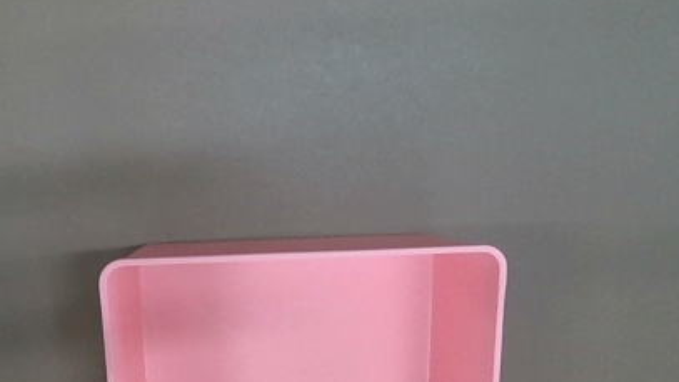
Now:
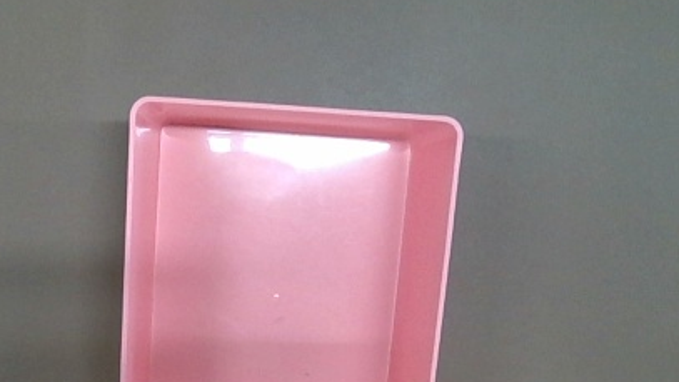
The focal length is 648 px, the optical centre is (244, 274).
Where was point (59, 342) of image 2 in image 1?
out of view
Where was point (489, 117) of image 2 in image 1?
[524, 209]
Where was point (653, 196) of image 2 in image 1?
out of view
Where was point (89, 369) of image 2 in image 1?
out of view
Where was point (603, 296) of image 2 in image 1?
out of view
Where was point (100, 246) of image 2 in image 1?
out of view
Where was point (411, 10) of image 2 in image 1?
[426, 94]
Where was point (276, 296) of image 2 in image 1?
out of view
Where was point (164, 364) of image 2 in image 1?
out of view
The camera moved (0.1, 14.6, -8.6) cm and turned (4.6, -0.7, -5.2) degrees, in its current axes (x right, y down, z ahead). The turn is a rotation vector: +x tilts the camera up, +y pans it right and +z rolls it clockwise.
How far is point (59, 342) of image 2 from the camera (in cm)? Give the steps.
In image 1: out of view, so can't triangulate
Estimated depth ~ 58.7 cm
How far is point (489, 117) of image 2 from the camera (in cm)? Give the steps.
In image 1: (524, 209)
Lens distortion: small
Corrected for the turn = (524, 209) rotated by (-4.6, 0.7, 5.2) degrees = (535, 287)
Parallax in y = 287 - 117 = 170 px
Pixels from centre = 287 - 274 = 13 px
Depth = (focal length * move down - pixels from centre * move ahead) / parallax = (648 * 14.6 - 13 * (-8.6)) / 170 = (9460.8 - (-111.8)) / 170 = 9572.6 / 170 = 56.3 cm
